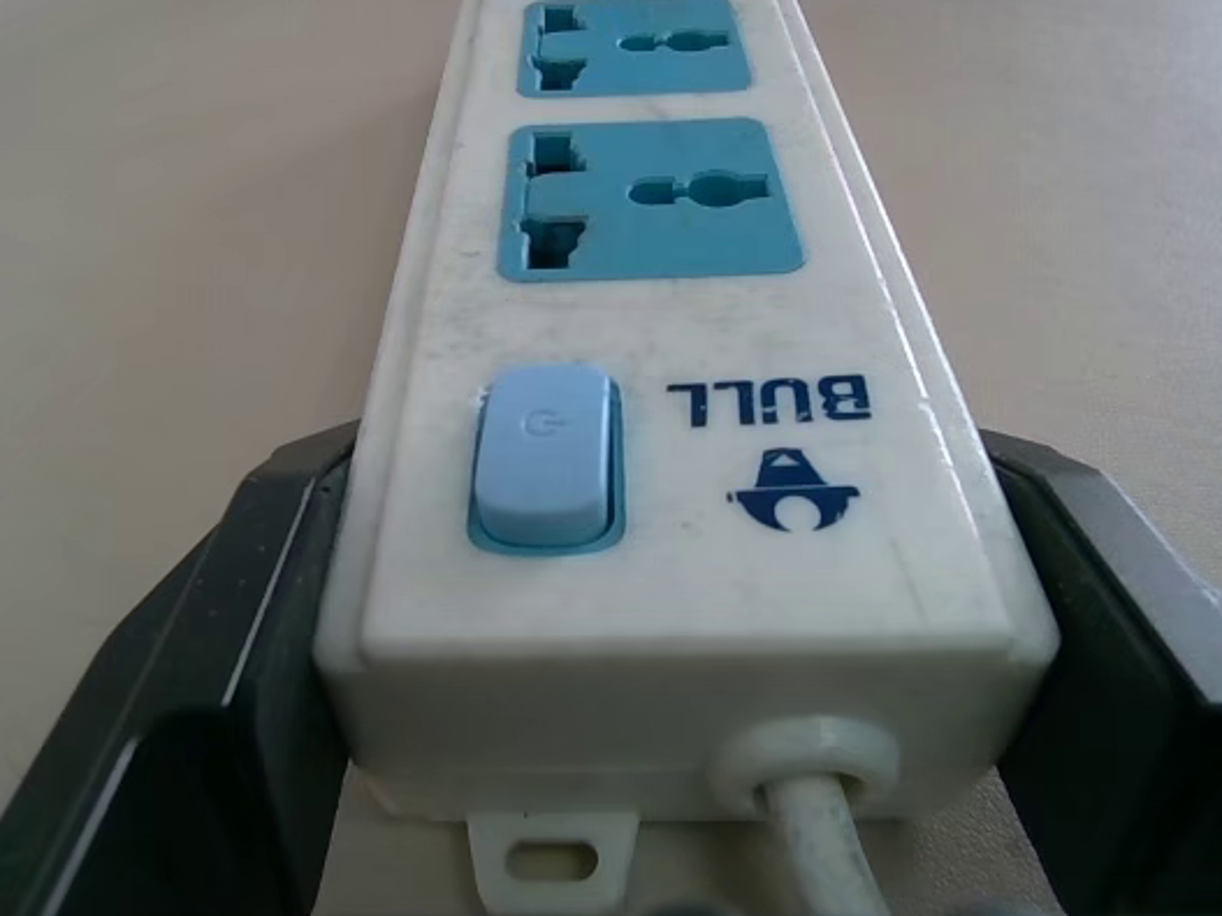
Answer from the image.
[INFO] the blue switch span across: 1.1 centimeters
